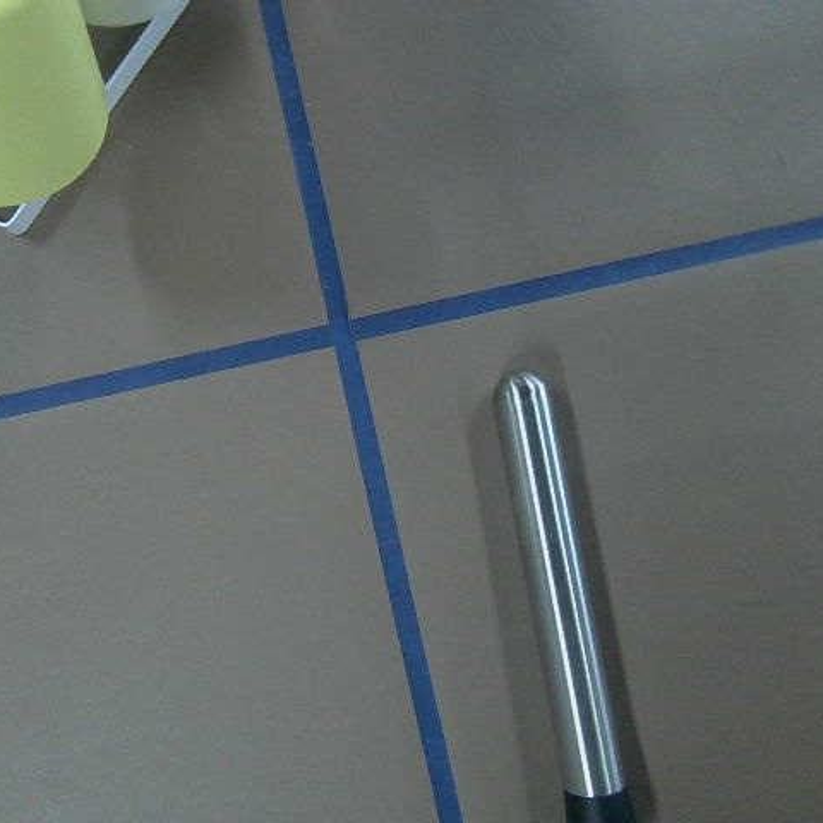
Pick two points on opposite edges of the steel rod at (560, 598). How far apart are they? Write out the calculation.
True span ≈ 2.4 cm
Endpoints: (531, 605), (588, 593)
Span in the image = √((588 − 531)² + (605 − 593)²) = 58 px
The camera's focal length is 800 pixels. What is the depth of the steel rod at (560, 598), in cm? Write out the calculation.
Depth = focal length × true span ÷ span in the image = 800 × 2.4 ÷ 58 = 33.1 cm
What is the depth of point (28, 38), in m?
0.22
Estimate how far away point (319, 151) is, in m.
0.35
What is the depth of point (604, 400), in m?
0.35
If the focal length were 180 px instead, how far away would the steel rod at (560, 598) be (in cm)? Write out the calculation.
Depth = focal length × true span ÷ span in the image = 180 × 2.4 ÷ 58 = 7.4 cm
